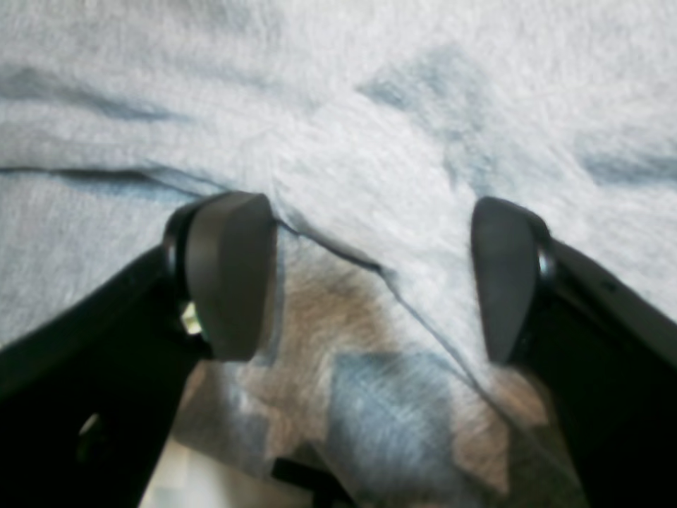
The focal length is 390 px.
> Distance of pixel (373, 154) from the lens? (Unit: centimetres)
13 cm
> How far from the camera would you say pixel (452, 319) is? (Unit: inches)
5 in
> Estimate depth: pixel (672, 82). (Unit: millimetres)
106 mm
